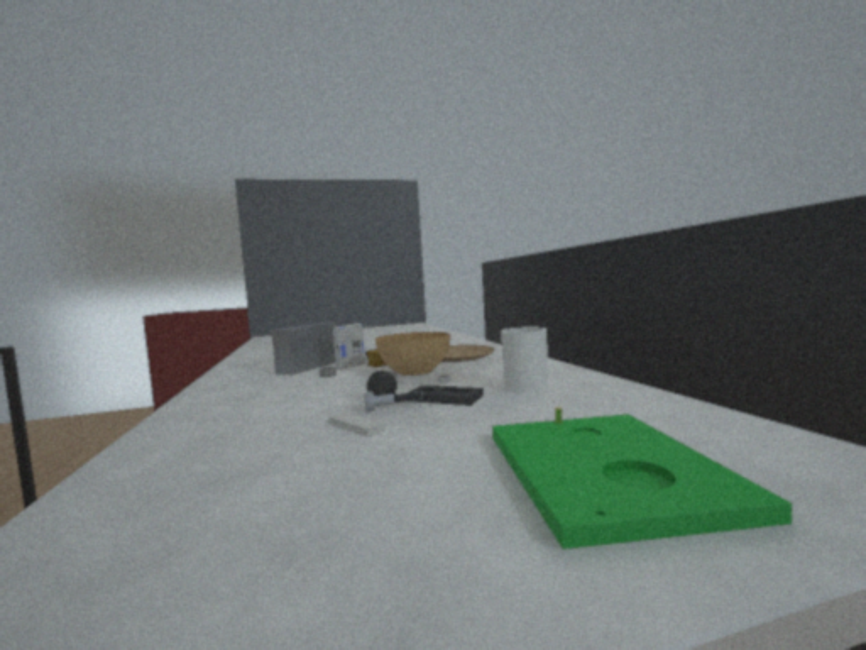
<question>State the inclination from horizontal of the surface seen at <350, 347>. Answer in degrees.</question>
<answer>90 degrees</answer>
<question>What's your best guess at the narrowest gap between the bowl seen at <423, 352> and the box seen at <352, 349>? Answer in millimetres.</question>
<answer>81 millimetres</answer>
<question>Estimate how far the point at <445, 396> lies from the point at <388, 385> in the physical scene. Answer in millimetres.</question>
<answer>73 millimetres</answer>
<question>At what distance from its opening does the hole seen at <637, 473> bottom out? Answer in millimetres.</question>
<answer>7 millimetres</answer>
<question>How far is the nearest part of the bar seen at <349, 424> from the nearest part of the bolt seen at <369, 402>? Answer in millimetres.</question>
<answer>26 millimetres</answer>
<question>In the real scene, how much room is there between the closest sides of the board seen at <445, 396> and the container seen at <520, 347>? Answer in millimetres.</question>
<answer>39 millimetres</answer>
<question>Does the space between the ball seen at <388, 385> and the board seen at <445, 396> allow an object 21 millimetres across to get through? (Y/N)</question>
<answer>N</answer>
